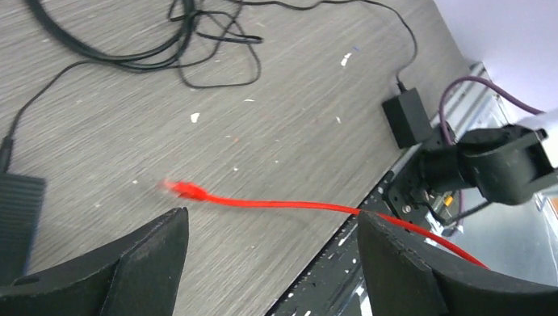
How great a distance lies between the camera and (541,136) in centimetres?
37.0

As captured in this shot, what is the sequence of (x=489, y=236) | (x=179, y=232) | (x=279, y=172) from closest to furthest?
1. (x=179, y=232)
2. (x=279, y=172)
3. (x=489, y=236)

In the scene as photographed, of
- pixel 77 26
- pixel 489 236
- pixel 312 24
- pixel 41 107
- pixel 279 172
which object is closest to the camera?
pixel 41 107

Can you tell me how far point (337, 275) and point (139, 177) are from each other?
234 millimetres

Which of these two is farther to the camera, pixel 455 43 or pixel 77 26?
pixel 455 43

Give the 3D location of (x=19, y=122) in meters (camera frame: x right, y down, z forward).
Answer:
(-0.192, -0.026, 0.256)

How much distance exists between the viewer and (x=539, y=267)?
2.099 feet

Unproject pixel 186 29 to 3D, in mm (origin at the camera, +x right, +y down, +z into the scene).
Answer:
(-90, -125, 346)

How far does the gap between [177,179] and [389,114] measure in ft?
1.010

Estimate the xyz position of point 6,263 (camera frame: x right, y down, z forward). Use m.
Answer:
(-0.173, 0.067, 0.215)

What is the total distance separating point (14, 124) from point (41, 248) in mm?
90

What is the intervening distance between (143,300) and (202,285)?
0.219 metres

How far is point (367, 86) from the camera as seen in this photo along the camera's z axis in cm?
47.8

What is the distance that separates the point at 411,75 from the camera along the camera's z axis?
54.0 centimetres

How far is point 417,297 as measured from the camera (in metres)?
0.085

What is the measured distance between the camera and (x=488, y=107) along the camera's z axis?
0.647 meters

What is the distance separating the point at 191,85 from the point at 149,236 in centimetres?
25.5

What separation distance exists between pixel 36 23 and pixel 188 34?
124 millimetres

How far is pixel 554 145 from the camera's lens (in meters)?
0.370

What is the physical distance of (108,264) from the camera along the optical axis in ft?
0.272

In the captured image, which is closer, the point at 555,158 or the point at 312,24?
the point at 555,158

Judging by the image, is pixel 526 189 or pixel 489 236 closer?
pixel 526 189

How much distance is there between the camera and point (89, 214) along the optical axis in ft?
0.877
